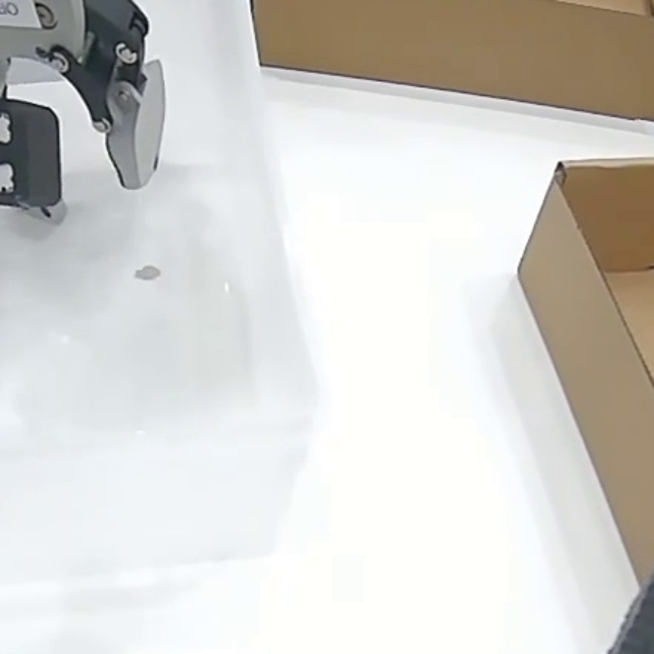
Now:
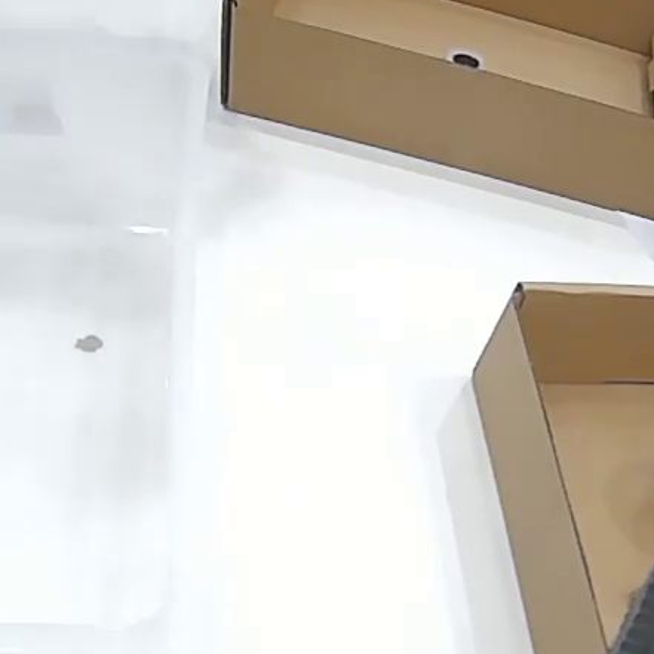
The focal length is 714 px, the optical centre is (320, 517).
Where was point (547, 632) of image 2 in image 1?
[625, 485]
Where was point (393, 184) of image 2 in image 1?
[420, 115]
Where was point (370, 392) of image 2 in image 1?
[421, 294]
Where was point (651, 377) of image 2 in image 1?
out of view
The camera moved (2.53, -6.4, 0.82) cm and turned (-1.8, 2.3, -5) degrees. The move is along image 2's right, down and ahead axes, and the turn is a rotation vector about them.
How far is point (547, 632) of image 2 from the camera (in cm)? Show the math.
Match in image 1: (625, 485)
Lens distortion: small
Corrected for the turn = (625, 485) rotated by (1.8, -2.3, 5) degrees = (595, 488)
Parallax in y = 488 - 632 = -144 px
Pixels from centre = 488 - 517 = -29 px
Depth = (focal length * move down - pixels from centre * move ahead) / parallax = (714 * (-6.4) - (-29) * 0.82) / (-144) = (-4569.6 - (-23.78)) / (-144) = -4545.82 / (-144) = 31.6 cm
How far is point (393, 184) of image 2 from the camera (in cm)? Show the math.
Match in image 1: (420, 115)
Lens distortion: too large to triangulate
Estimated depth: about 45.4 cm
